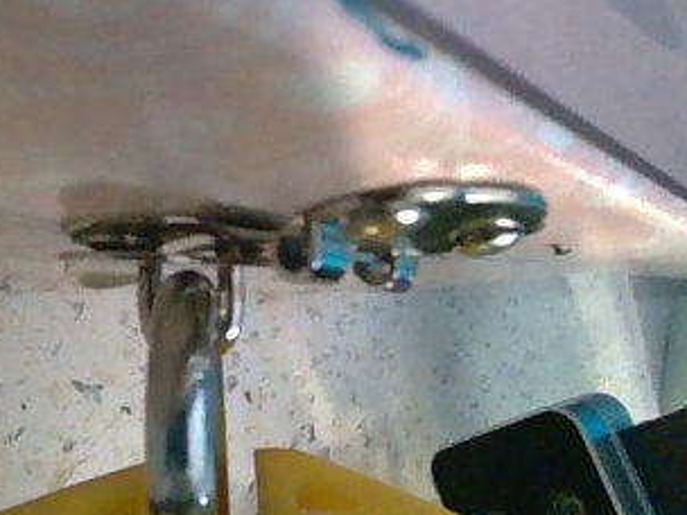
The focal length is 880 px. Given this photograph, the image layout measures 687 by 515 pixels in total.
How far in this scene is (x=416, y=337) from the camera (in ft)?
0.778

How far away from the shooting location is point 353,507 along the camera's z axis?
3.12 inches

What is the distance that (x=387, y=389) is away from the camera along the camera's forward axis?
220 mm

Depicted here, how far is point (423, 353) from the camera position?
24.0cm

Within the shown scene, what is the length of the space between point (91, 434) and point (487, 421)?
161mm

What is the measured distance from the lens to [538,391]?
317 mm

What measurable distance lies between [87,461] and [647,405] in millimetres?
367

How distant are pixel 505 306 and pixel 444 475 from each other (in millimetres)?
92

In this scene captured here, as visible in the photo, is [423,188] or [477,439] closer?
[423,188]

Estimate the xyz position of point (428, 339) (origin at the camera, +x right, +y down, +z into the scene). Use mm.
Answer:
(22, 22, 244)

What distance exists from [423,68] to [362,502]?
0.146 feet

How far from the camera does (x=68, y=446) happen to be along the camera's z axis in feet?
0.423

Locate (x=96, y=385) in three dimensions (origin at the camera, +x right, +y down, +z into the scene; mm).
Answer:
(-38, 20, 135)

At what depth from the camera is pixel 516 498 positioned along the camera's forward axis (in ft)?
0.678

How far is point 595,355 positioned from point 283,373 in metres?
0.229

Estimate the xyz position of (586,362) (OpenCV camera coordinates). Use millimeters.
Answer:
(93, 40, 369)

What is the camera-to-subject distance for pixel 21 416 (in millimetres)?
122

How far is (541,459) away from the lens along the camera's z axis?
203mm
